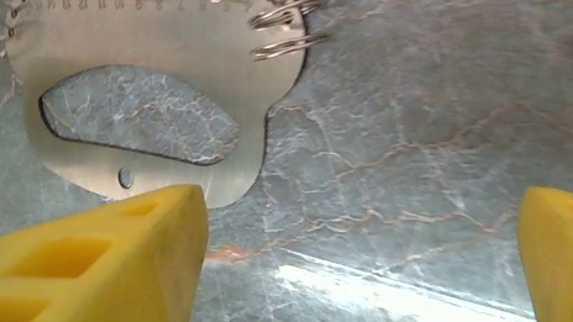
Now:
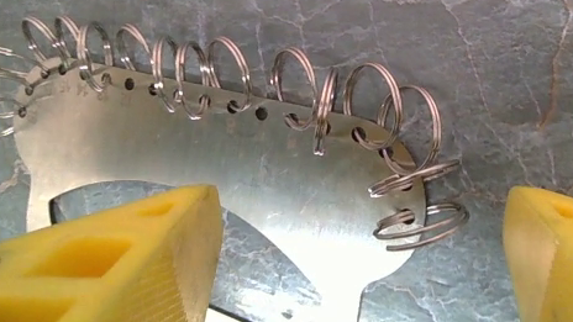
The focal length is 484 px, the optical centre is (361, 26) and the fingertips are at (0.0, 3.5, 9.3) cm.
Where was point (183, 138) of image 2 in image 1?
[127, 24]
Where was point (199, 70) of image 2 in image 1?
out of view
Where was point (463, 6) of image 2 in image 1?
out of view
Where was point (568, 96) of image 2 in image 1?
out of view
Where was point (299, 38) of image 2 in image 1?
out of view
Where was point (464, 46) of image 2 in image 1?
out of view
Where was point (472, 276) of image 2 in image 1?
[345, 85]
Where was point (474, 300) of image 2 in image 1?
[348, 104]
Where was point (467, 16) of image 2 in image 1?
out of view
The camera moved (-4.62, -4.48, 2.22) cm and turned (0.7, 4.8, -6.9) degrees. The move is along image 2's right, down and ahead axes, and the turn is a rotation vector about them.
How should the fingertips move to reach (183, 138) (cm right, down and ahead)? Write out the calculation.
In image 1: (127, 24)
Lens distortion: small
Corrected for the turn = (127, 24) rotated by (-0.7, -4.8, 6.9) degrees = (77, -2)
Parallax in y = -2 - 138 = -140 px
Pixels from centre = -2 - 26 = -28 px
Depth = (focal length * move down - pixels from centre * move ahead) / parallax = (484 * (-4.48) - (-28) * 2.22) / (-140) = (-2168.32 - (-62.16)) / (-140) = -2106.16 / (-140) = 15.0 cm
Right of the camera = (x - centre x) * depth / focal length = (183 - 361) * 15.0 / 484 = -5.5 cm
Down from the camera = (y - centre y) * depth / focal length = (138 - 26) * 15.0 / 484 = 3.5 cm
Offset = (right, down, depth) - fingertips = (-5.5, 3.5, 15.0) - (0.0, 3.5, 9.3) = (-5.5, 0.0, 5.7) cm
Would closing now pinch that exact spot? no
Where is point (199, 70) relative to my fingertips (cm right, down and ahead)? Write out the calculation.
In image 1: out of view, so can't triangulate
Depth by eye ~ 15.0 cm
Right of the camera = (x - centre x) * depth / focal length = (199 - 361) * 15.0 / 484 = -5.0 cm
Down from the camera = (y - centre y) * depth / focal length = (70 - 26) * 15.0 / 484 = 1.4 cm
Offset = (right, down, depth) - fingertips = (-5.0, 1.4, 15.0) - (0.0, 3.5, 9.3) = (-5.0, -2.1, 5.7) cm
Would closing now pinch that exact spot? no
